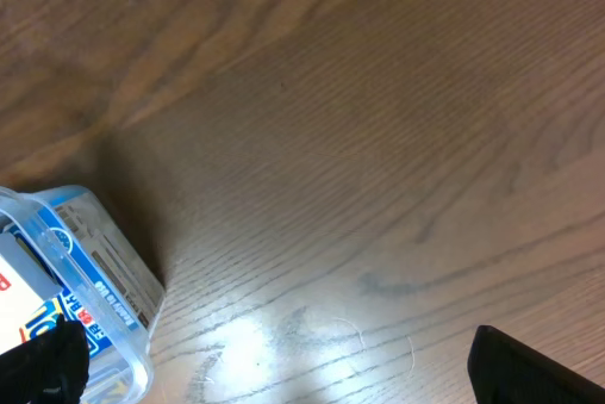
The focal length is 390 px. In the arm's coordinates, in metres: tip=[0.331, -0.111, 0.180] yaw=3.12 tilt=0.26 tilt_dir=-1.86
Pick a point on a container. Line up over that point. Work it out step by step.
Container: at (57, 218)
Where the gripper would land: (260, 213)
Offset right in the image ≈ -0.107 m
Offset up in the image ≈ 0.012 m
Image right, in the arm's axes = (cos(yaw), sin(yaw)) = (cos(3.12), sin(3.12)) = (-1.000, 0.022)
Image up, in the arm's axes = (-sin(yaw), cos(yaw)) = (-0.022, -1.000)
Move = offset right × image right + offset up × image up = -0.107 × (-1.000, 0.022) + 0.012 × (-0.022, -1.000) = (0.107, -0.014) m
Target = tip + move = (0.331, -0.111) + (0.107, -0.014) = (0.438, -0.125) m
Length of the move = √(0.107² + (-0.014)²) = 0.108 m
Lined up before moving (within 0.02 m)? 0.108 ≥ 0.02, so no
